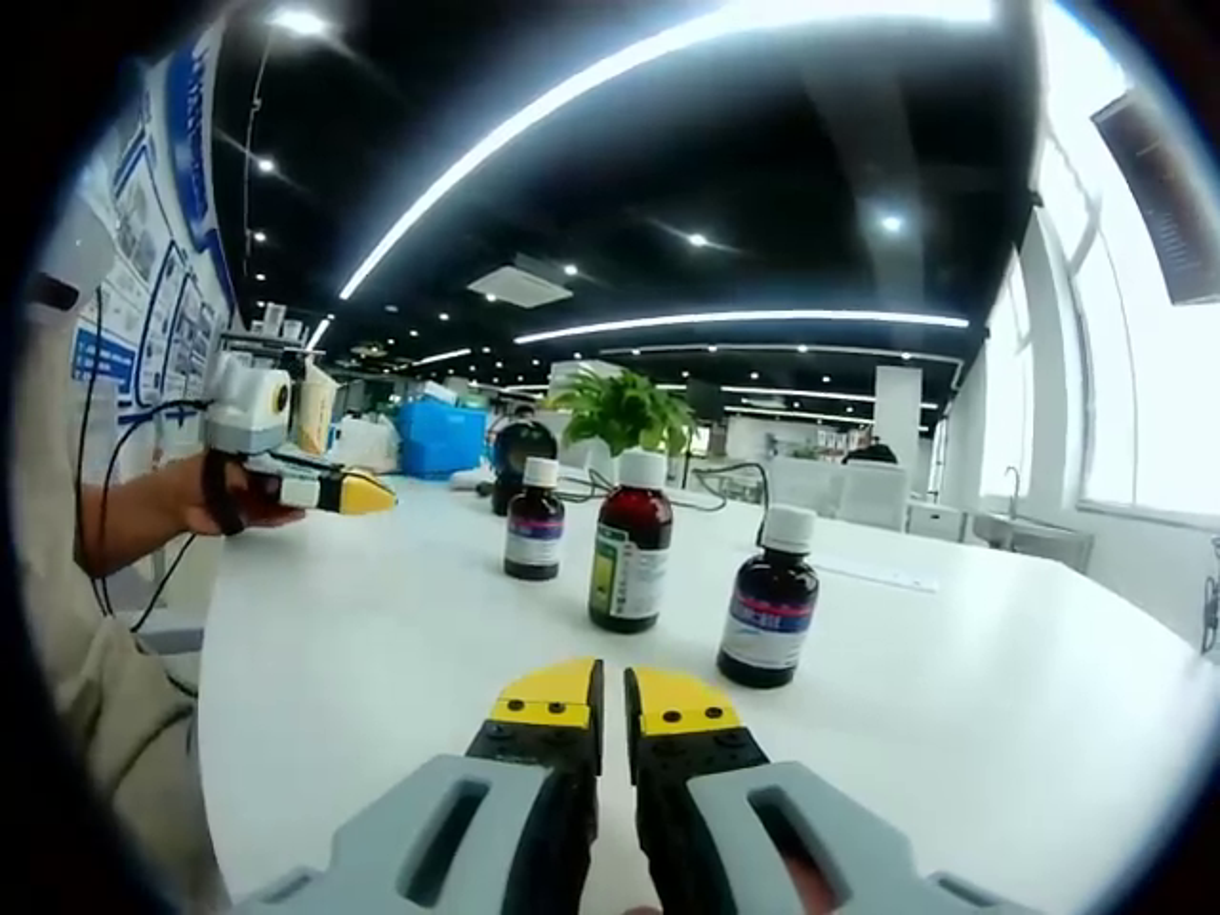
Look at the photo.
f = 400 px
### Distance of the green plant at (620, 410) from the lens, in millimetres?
970 mm.

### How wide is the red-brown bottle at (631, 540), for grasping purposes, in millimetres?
46 mm.

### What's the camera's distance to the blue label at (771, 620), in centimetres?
18.6 cm.

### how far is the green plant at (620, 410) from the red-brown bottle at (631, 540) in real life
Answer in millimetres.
754 mm.

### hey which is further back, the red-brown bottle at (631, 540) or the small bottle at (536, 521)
The small bottle.

